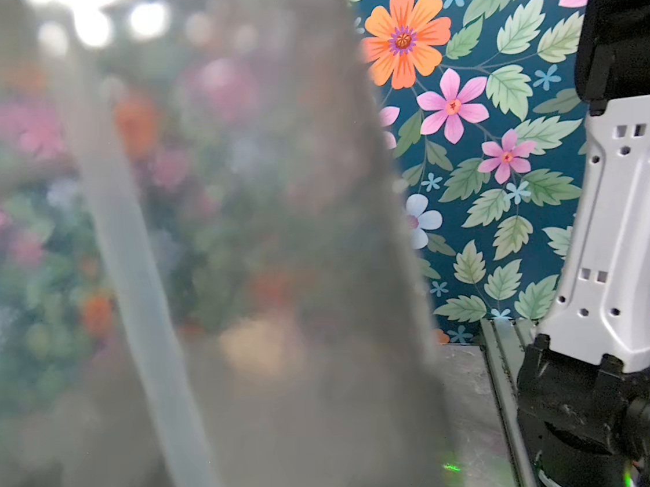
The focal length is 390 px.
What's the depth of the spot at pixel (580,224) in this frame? 37.8 cm
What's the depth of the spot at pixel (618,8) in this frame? 34.1 cm
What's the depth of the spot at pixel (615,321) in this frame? 36.8 cm
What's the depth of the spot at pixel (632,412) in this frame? 37.0 cm
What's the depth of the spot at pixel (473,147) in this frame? 66.4 cm
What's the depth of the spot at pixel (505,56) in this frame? 62.3 cm
